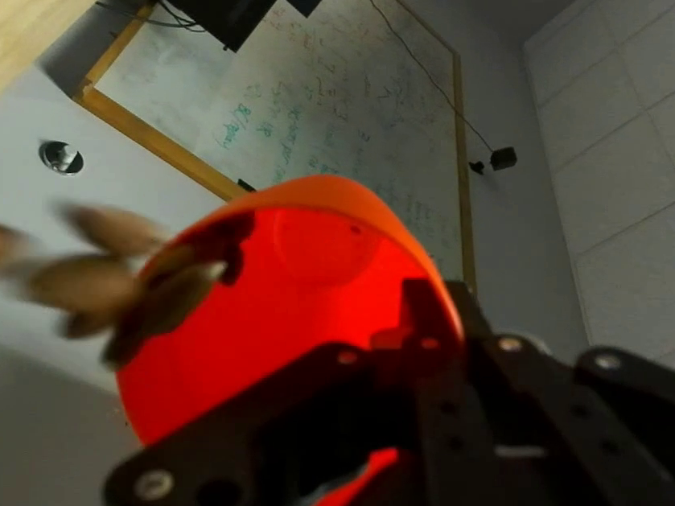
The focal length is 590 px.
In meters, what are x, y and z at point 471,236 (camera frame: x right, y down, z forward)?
(0.383, -0.046, 1.718)

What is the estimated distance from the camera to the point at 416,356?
12.2cm

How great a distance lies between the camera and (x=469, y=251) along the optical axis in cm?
167.9

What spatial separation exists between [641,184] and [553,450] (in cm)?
209.4

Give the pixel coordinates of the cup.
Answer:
(295, 302)

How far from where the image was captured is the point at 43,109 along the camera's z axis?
37.68 inches

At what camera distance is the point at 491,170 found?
2.03m

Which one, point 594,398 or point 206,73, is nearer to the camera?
point 594,398

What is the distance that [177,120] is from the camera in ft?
3.94

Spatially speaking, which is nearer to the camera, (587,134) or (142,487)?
(142,487)

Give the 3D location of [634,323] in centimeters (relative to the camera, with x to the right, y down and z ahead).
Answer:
(84.9, 20.4, 172.1)

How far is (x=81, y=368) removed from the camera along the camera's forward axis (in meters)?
0.78

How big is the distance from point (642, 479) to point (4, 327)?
32.03 inches

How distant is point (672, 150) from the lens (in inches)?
75.22

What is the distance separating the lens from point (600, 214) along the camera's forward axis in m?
2.02

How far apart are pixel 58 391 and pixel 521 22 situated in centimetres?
268.1

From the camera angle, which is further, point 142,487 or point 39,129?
point 39,129

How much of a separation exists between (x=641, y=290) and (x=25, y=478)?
166.3cm
